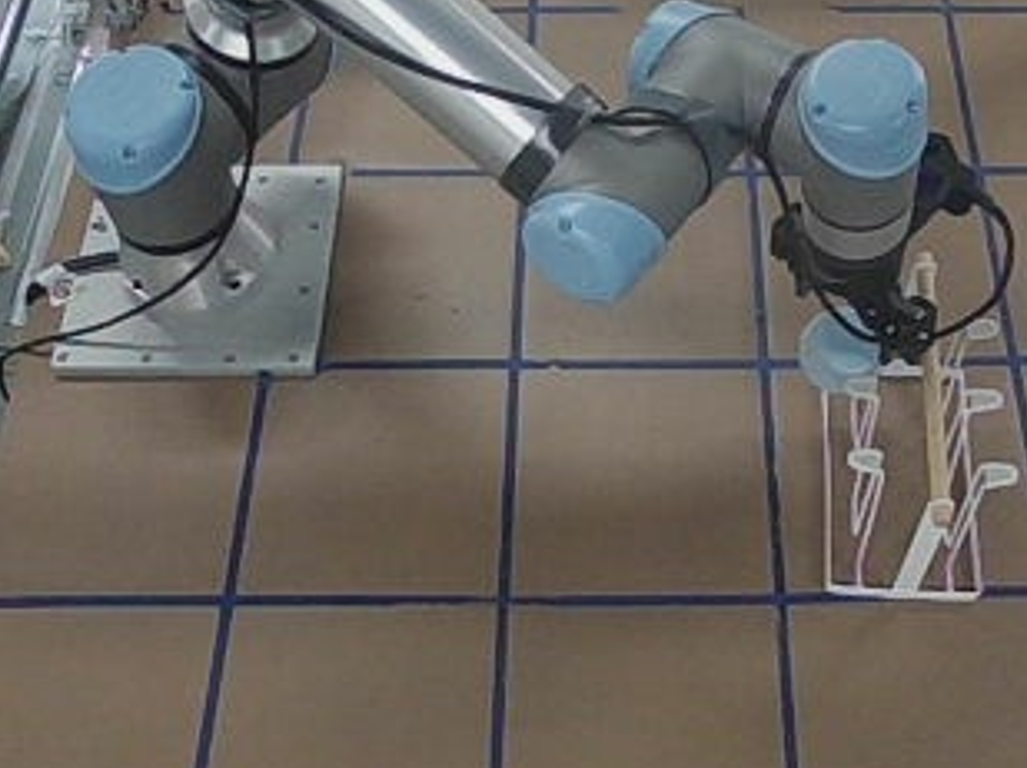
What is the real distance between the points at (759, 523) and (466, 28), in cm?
54.6
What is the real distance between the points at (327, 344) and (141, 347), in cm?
17.6
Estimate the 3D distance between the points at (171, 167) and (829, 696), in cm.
70.9
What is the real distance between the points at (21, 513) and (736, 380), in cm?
66.3
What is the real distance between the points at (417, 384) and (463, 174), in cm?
26.0
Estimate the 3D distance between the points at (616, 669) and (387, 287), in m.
0.457
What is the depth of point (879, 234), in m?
0.819
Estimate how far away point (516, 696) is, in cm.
102.1
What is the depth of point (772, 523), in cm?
109.6
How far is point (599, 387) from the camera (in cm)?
116.6
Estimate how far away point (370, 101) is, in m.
1.346
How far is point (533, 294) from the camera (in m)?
1.220
